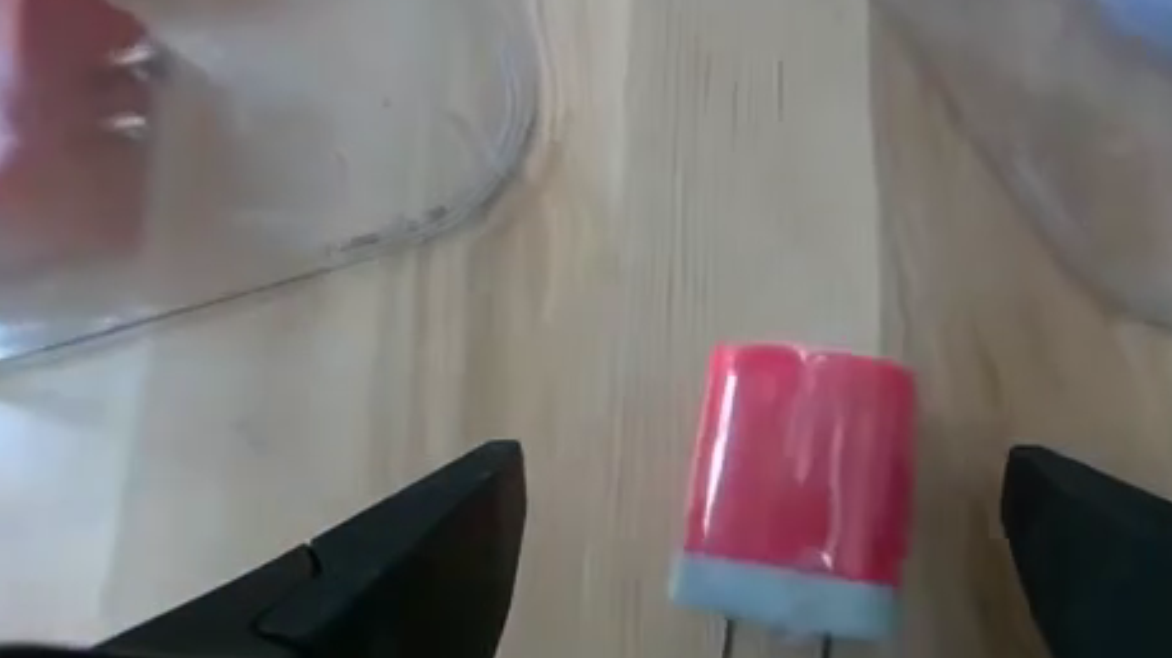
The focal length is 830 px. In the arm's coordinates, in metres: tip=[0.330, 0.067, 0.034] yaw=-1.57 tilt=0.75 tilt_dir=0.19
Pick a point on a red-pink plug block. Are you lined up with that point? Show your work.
Red-pink plug block: pixel (804, 494)
Spot straight below the gripper: (765, 495)
Error right in the picture ≈ 0.006 m
Error up in the picture ≈ -0.001 m
Picture right, in the arm's axes = (cos(yaw), sin(yaw)) = (cos(-1.57), sin(-1.57)) = (0.001, -1.000)
Picture up, in the arm's axes = (-sin(yaw), cos(yaw)) = (1.000, 0.001)
Move = error right × picture right + error up × picture up = 0.006 × (0.001, -1.000) + (-0.001) × (1.000, 0.001) = (-0.001, -0.006) m
Target = tip + move = (0.330, 0.067) + (-0.001, -0.006) = (0.329, 0.061) m
Distance to move = √((-0.001)² + (-0.006)²) = 0.006 m
Lined up (within 0.02 m)? 0.006 < 0.02, so yes
